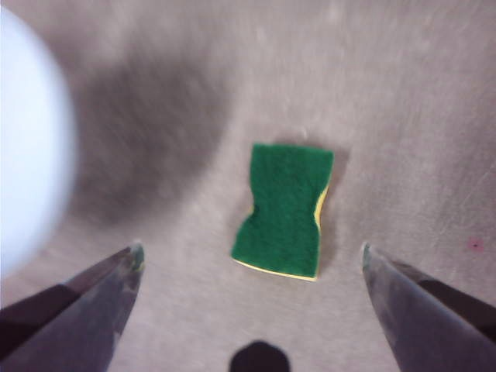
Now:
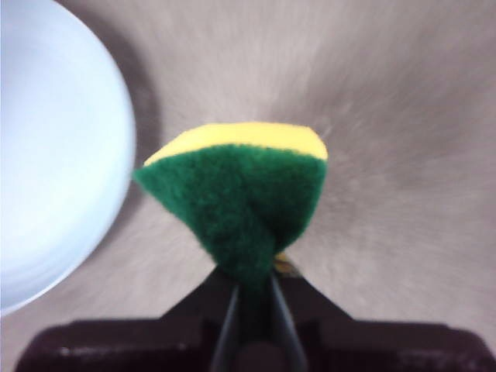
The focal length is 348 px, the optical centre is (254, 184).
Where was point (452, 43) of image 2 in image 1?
[394, 61]
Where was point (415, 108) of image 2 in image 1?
[369, 110]
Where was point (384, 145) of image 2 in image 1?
[348, 139]
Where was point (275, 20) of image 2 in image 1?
[264, 72]
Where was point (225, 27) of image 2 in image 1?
[232, 82]
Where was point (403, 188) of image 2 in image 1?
[366, 169]
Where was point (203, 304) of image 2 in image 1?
on the gripper
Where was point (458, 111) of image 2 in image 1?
[405, 107]
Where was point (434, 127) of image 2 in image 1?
[386, 121]
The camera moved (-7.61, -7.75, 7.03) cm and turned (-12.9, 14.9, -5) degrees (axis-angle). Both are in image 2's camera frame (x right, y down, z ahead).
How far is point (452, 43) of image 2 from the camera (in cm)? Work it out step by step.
Match in image 1: (394, 61)
Lens distortion: small
With the camera's turn undone = (394, 61) rotated by (12.9, -14.9, 5) degrees = (319, -13)
Disparity in x = 319 - 452 = -133 px
Pixels from centre = 319 - 254 = 65 px
Depth = (focal length × move right - pixels from centre × move ahead) / disparity = (348 × (-7.61) - 65 × 7.03) / (-133) = (-2648.28 - 456.95) / (-133) = -3105.23 / (-133) = 23.3 cm
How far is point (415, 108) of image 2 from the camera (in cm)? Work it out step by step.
Match in image 1: (369, 110)
Lens distortion: small
With the camera's turn undone = (369, 110) rotated by (12.9, -14.9, 5) degrees = (288, 36)
Disparity in x = 288 - 415 = -127 px
Pixels from centre = 288 - 254 = 34 px
Depth = (focal length × move right - pixels from centre × move ahead) / disparity = (348 × (-7.61) - 34 × 7.03) / (-127) = (-2648.28 - 239.02) / (-127) = -2887.3 / (-127) = 22.7 cm
